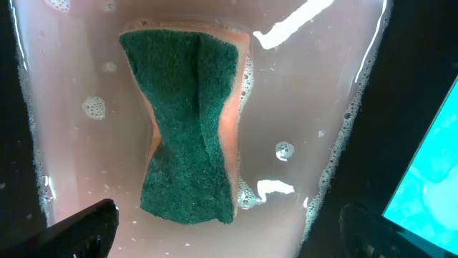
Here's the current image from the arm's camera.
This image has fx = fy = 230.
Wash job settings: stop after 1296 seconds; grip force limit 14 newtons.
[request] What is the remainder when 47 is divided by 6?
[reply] The remainder is 5.
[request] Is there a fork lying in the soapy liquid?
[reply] No, there isn't.
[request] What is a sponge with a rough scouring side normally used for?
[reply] It is normally used for scrubbing dishes and other surfaces clean.
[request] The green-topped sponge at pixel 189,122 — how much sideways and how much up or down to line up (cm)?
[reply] Just 1.6cm to the left and 3.3cm up.
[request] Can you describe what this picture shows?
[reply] A green and orange sponge sits in a container of cloudy, bubbly liquid on a dark surface, with dark gripper tips at the lower edges and a bright cyan object at the right.
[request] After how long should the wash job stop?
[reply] After 1296 seconds.
